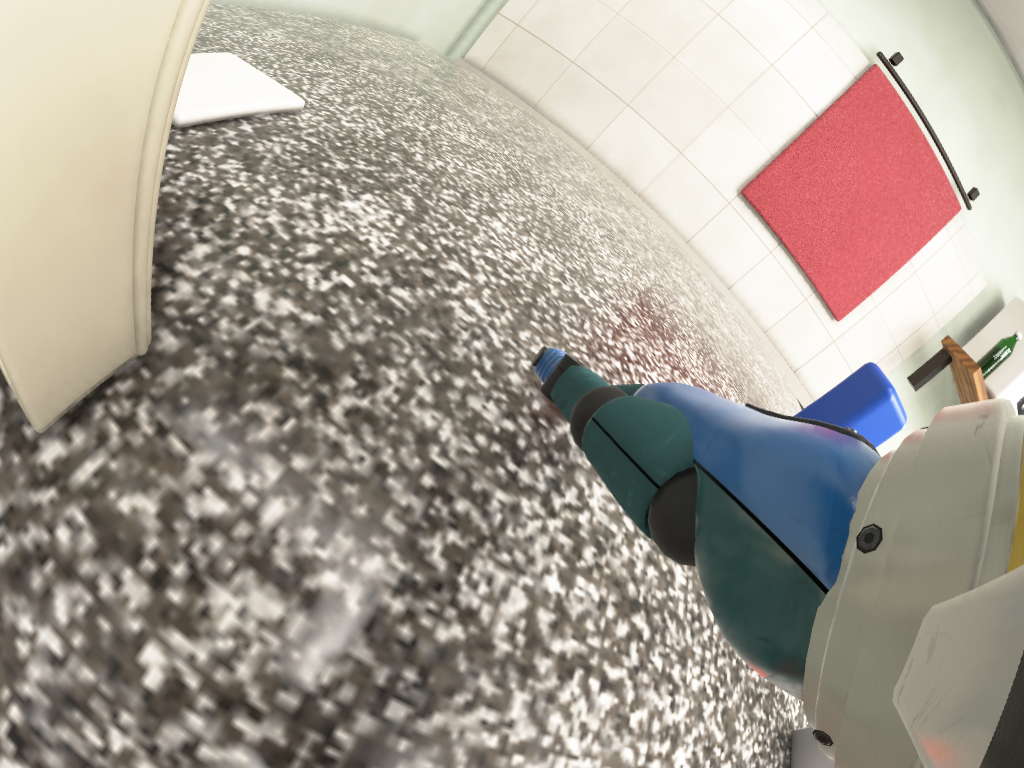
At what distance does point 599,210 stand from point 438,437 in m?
0.600

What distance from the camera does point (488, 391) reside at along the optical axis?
0.215m

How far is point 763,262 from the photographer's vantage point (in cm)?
118.0

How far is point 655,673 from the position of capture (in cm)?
16.5

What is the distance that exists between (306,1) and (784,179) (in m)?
1.335

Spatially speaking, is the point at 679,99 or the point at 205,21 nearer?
the point at 205,21

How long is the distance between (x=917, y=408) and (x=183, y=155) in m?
2.274

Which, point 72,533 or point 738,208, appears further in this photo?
point 738,208

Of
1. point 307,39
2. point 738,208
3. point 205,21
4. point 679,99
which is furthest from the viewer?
point 738,208

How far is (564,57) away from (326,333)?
1311 millimetres

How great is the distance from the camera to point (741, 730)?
16.8cm

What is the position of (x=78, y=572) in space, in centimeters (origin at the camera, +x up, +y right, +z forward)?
(-5.2, -11.9, 6.2)

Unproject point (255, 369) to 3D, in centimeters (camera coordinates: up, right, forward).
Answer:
(0.5, -9.7, 13.8)

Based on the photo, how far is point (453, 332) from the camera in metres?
0.225

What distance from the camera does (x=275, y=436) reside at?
13.0 cm

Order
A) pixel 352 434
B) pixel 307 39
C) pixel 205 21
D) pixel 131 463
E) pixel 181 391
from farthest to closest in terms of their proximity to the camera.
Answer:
1. pixel 307 39
2. pixel 205 21
3. pixel 352 434
4. pixel 181 391
5. pixel 131 463

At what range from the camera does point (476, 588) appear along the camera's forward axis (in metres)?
0.144

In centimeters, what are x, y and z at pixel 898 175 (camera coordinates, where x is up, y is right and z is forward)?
(67.1, 124.5, 81.5)

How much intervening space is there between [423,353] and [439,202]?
0.558 feet

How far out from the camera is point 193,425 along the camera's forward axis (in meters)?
0.111

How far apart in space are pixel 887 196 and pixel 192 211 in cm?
163.5

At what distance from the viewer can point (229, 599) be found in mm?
90
